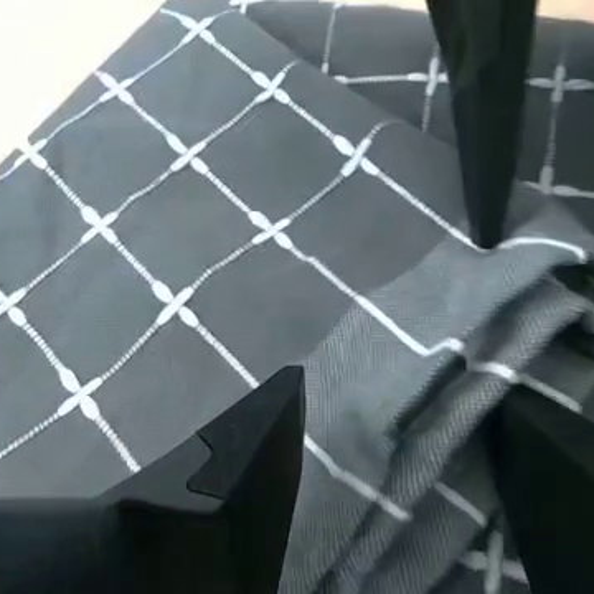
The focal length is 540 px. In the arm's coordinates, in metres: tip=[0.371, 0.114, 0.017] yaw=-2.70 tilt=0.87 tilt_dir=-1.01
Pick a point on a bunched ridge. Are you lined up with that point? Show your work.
Bunched ridge: pixel (452, 380)
Going straight down, the gripper lands at: (396, 390)
Offset right in the picture ≈ 0.012 m
Offset up in the picture ≈ 0.001 m
Picture right, in the arm's axes = (cos(yaw), sin(yaw)) = (cos(-2.70), sin(-2.70)) = (-0.904, -0.427)
Picture up, in the arm's axes = (-sin(yaw), cos(yaw)) = (0.427, -0.904)
Move = offset right × picture right + offset up × picture up = 0.012 × (-0.904, -0.427) + 0.001 × (0.427, -0.904) = (-0.010, -0.006) m
Target = tip + move = (0.371, 0.114) + (-0.010, -0.006) = (0.361, 0.108) m
Distance to move = √((-0.010)² + (-0.006)²) = 0.012 m
Lined up (within 0.02 m)? 0.012 < 0.02, so yes
